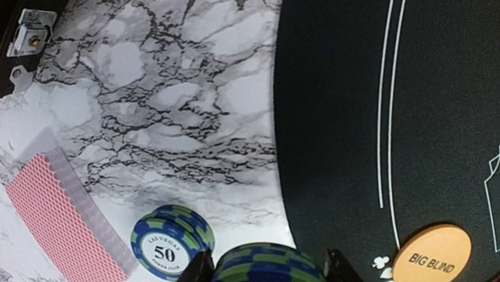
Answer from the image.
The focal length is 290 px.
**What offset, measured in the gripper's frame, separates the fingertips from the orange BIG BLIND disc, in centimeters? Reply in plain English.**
Approximately 9.0cm right, 3.8cm down and 1.9cm forward.

